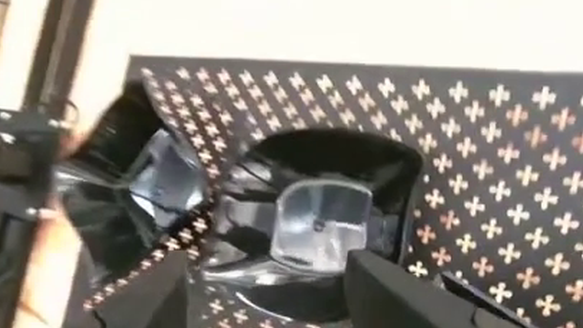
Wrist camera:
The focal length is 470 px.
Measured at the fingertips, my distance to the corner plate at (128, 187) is 8 inches.
